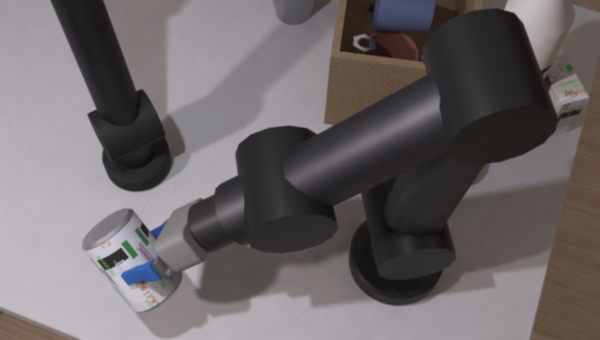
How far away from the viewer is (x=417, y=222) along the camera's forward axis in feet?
2.927

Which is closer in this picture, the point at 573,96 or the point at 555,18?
the point at 555,18

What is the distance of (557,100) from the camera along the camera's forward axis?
112.2cm

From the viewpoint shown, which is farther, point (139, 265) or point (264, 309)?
point (264, 309)

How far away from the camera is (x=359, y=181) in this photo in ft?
2.565

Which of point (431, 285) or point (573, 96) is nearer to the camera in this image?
point (431, 285)

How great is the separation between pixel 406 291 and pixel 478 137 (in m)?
0.389

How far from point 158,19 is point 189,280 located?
0.460 m

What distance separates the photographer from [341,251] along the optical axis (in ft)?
3.594

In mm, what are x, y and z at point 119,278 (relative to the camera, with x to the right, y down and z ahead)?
(-212, 127, 915)

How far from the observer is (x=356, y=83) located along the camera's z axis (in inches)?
42.95

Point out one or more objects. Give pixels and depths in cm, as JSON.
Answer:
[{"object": "nut", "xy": [364, 42], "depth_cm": 114.6}]

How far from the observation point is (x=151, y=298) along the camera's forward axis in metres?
0.925

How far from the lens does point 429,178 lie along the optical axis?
2.674 feet

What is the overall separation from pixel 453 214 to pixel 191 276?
1.260 ft

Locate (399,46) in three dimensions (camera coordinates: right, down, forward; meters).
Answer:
(0.151, -0.188, 1.188)

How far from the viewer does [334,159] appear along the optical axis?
779mm

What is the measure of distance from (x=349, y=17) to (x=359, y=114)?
552 millimetres
